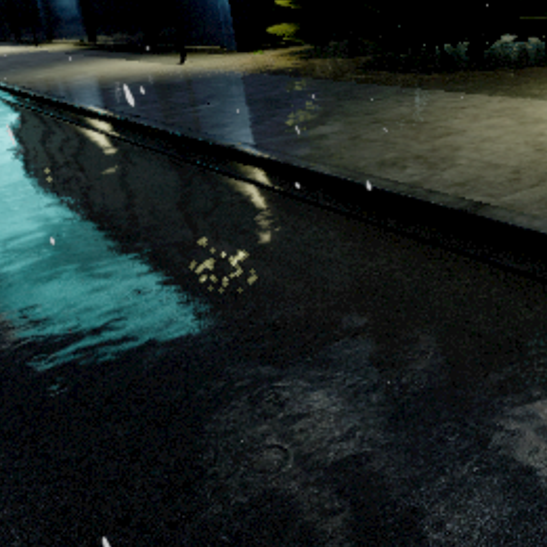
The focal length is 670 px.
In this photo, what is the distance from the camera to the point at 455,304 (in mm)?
5565

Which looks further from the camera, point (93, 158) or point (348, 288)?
point (93, 158)

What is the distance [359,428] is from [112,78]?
2139 centimetres

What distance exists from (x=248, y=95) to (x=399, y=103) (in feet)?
15.4

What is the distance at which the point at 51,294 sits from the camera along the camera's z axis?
7333mm

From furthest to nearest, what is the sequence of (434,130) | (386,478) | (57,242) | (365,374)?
1. (434,130)
2. (57,242)
3. (365,374)
4. (386,478)

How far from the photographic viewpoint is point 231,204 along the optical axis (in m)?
9.23

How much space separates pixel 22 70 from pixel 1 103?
28.9 ft

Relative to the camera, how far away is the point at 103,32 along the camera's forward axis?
44.2 m

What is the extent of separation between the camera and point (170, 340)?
5.95m

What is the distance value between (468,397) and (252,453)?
1407mm

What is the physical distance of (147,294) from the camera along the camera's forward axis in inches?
272

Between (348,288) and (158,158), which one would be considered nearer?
(348,288)

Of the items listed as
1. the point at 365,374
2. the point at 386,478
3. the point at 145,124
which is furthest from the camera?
the point at 145,124

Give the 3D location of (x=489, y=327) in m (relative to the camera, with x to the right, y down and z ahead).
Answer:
(1.71, 0.43, 5.12)

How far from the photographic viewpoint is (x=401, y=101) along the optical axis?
13.2m

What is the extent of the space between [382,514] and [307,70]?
1917cm

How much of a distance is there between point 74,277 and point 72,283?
170 mm

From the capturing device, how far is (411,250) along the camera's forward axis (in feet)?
22.3

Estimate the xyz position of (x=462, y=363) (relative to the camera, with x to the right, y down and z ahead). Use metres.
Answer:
(1.37, 0.65, 4.76)

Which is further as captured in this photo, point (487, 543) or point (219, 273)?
point (219, 273)

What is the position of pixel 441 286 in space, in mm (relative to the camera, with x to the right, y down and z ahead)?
(1529, 113, 5938)

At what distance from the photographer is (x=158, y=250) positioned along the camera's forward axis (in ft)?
26.3
